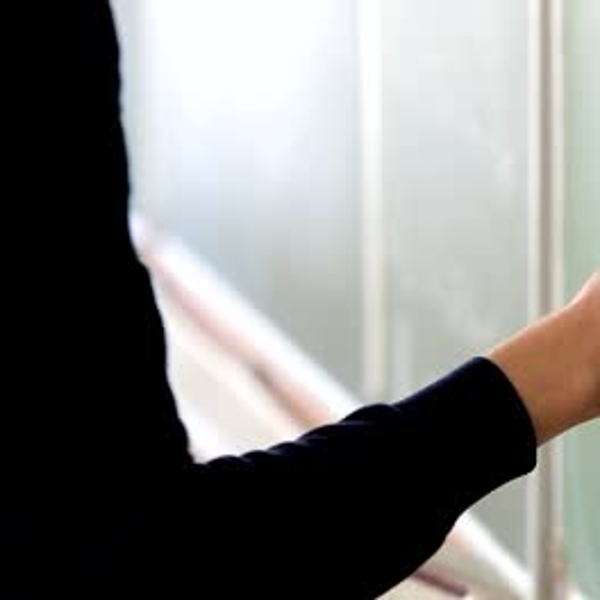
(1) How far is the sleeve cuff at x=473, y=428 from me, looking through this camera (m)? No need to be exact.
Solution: 1.5
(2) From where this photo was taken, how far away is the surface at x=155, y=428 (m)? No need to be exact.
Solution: 1.4
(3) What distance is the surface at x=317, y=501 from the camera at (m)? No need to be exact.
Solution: 1.4
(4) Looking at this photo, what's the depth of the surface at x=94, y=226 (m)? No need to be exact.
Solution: 1.4
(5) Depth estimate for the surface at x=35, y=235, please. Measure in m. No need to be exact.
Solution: 1.3
